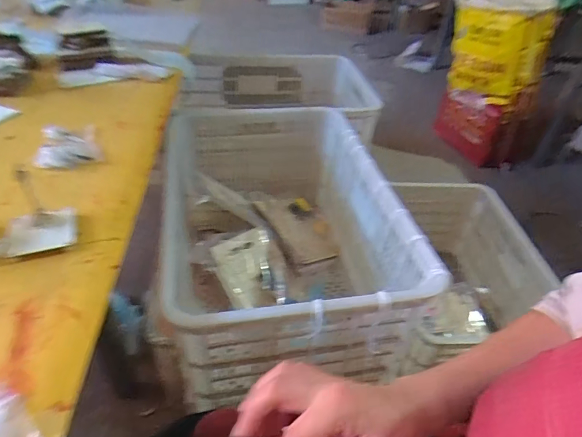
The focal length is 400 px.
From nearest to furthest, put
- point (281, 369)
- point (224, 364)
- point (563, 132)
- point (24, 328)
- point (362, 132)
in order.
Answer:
point (281, 369) → point (24, 328) → point (224, 364) → point (362, 132) → point (563, 132)

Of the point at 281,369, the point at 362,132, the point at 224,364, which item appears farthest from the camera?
the point at 362,132

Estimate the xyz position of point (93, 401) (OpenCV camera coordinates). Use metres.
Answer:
(-0.496, 0.459, 1.010)

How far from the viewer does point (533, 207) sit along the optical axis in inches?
66.48

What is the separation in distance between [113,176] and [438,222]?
3.785ft

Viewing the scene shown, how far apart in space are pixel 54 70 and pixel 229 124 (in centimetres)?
39.9

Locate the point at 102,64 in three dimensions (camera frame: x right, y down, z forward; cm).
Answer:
(-40.6, -33.1, 86.6)

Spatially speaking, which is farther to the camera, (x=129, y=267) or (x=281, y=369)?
(x=129, y=267)

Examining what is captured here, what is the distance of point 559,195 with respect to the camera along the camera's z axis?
166.4cm

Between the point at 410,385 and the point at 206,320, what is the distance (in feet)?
0.883

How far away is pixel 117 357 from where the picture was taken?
1.091 m

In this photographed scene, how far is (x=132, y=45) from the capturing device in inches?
36.70

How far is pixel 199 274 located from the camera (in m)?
0.896

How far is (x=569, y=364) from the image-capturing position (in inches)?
9.62

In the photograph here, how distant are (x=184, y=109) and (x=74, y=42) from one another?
500mm

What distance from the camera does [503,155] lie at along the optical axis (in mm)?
1961

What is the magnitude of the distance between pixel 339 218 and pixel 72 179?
65.7cm

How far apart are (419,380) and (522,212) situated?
62.99 inches

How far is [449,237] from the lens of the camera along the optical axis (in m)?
1.482

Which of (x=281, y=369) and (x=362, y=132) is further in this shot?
(x=362, y=132)

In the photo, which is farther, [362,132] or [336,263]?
[362,132]

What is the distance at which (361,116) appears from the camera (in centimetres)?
106.1

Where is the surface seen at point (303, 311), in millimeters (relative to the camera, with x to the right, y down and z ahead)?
(17, 125, 543)
